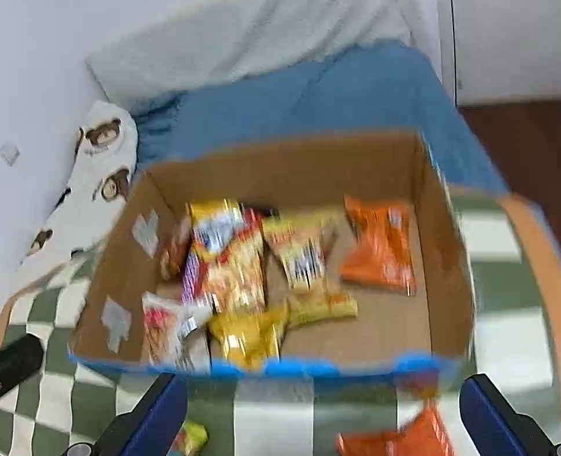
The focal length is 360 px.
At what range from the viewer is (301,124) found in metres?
1.180

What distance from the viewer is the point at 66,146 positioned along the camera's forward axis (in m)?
1.383

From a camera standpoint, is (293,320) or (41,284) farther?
(41,284)

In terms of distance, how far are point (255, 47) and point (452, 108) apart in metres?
0.934

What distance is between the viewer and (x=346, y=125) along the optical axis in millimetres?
1097

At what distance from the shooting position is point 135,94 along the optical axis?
167.9cm

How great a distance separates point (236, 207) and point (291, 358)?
0.204 metres

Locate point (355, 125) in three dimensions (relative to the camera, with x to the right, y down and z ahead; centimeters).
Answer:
(22.6, -32.7, 108.3)

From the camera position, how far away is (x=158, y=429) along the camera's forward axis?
0.086 meters

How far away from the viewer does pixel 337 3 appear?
1.345m

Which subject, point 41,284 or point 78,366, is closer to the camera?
point 78,366

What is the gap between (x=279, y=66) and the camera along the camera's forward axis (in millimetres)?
1540

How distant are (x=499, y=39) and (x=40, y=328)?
6.836 feet

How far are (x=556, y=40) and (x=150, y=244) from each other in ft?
6.969

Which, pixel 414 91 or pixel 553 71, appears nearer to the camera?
pixel 414 91

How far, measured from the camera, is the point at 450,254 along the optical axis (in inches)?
10.91

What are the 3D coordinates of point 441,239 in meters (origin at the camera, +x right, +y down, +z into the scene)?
(0.146, 0.008, 0.306)

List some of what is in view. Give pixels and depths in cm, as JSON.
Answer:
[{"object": "box", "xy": [447, 254], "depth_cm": 28.4}]
